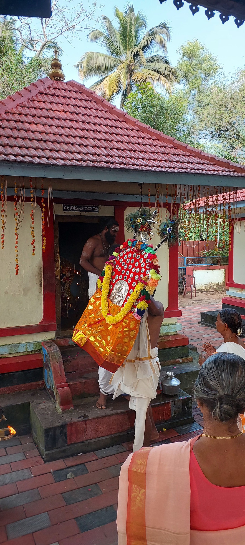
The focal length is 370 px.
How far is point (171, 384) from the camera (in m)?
4.645
